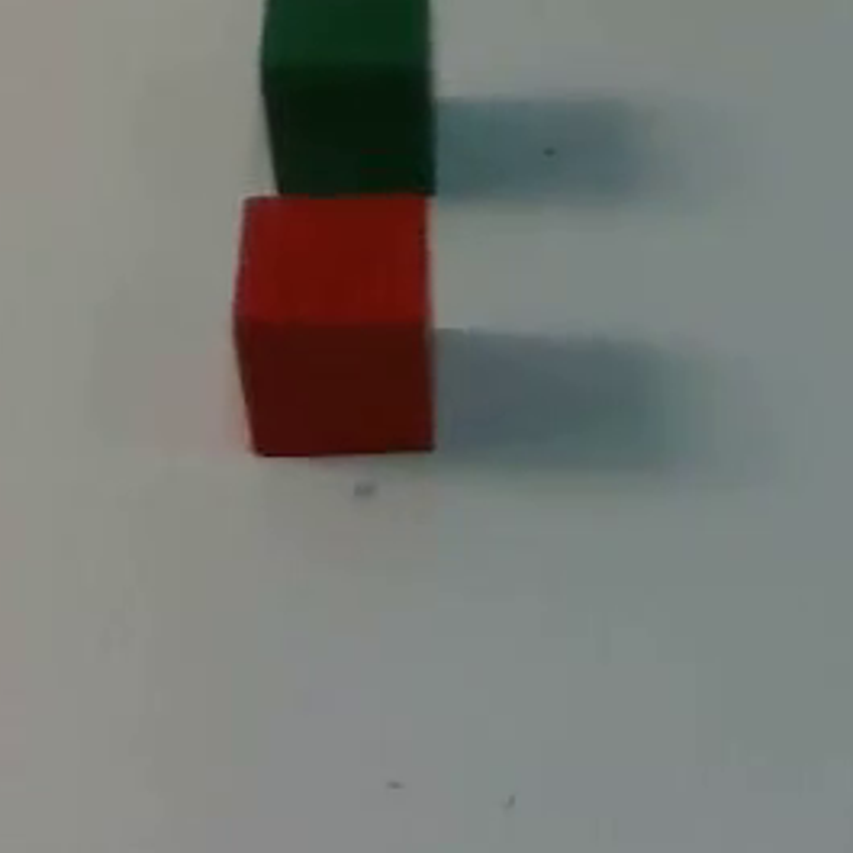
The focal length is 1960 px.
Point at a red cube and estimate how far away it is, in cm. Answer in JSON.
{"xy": [333, 275], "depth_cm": 50.3}
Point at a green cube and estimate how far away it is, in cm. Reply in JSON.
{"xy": [346, 27], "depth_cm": 56.2}
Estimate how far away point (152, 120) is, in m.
0.63
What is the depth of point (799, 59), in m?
0.65
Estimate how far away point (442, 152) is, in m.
0.62
